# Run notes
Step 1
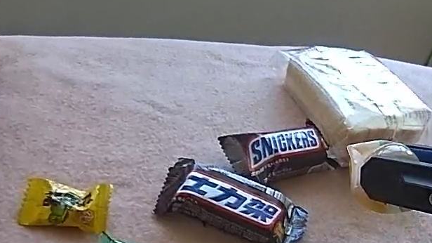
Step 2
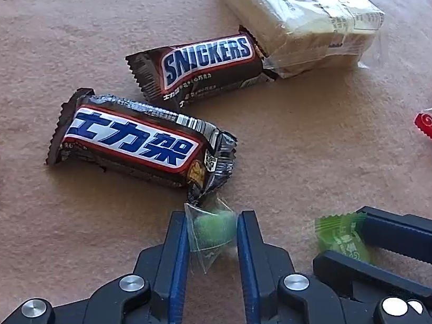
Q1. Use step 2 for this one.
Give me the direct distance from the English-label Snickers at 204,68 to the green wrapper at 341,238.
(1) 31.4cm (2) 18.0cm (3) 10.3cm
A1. (3) 10.3cm

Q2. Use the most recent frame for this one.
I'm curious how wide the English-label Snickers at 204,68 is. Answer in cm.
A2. 2.8cm

